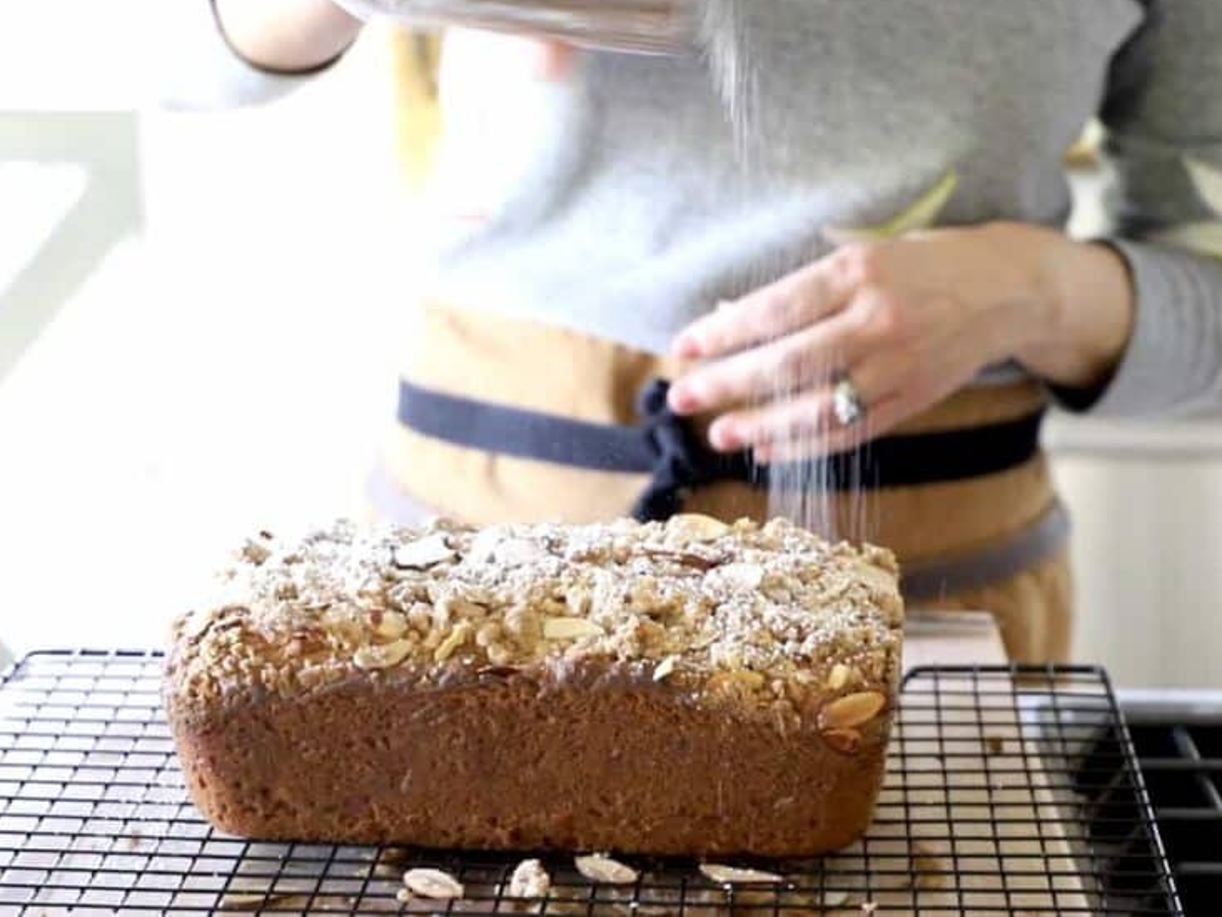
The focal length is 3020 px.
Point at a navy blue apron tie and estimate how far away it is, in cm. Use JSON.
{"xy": [691, 456], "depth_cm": 127.4}
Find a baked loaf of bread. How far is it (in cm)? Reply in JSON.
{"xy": [546, 690], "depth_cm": 101.4}
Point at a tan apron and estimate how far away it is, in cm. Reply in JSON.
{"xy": [606, 495], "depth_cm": 130.2}
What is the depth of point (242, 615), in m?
1.029
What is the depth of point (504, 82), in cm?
128.3
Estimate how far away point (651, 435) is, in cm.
128.4
